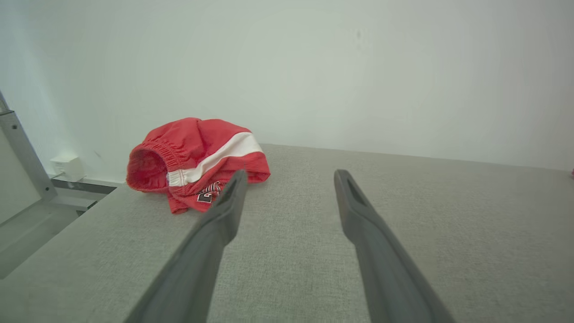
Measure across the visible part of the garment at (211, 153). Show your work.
Physical size ~ 17.0 cm
Endpoints: (139, 190), (251, 133)
Size in the image = sqrt((251 - 139)**2 + (190 - 133)**2) = 126 px
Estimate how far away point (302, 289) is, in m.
0.205
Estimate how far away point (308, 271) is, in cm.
22.0
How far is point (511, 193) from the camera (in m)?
0.345
